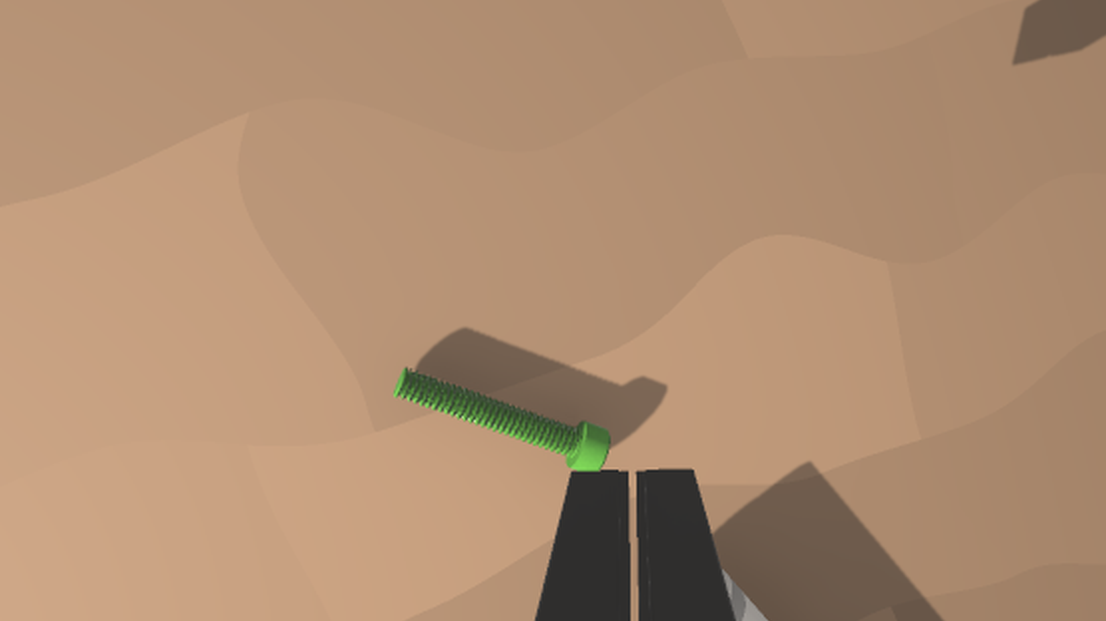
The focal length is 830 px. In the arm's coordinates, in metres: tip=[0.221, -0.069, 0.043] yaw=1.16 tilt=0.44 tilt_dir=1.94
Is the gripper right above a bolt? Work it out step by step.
Bolt: pixel (508, 418)
Going straight down, the gripper lands at: (516, 418)
Error right in the picture ≈ -0.001 m
Error up in the picture ≈ 0.001 m
Picture right, in the arm's axes = (cos(yaw), sin(yaw)) = (cos(1.16), sin(1.16)) = (0.399, 0.917)
Picture up, in the arm's axes = (-sin(yaw), cos(yaw)) = (-0.917, 0.399)
Move = error right * picture right + error up * picture up = -0.001 * (0.399, 0.917) + 0.001 * (-0.917, 0.399) = (-0.001, -0.001) m
New position = tip + move = (0.221, -0.069) + (-0.001, -0.001) = (0.220, -0.070) m
Distance to move = sqrt((-0.001)^2 + (-0.001)^2) = 0.001 m
Lined up (within 0.02 m)? 0.001 < 0.02, so yes
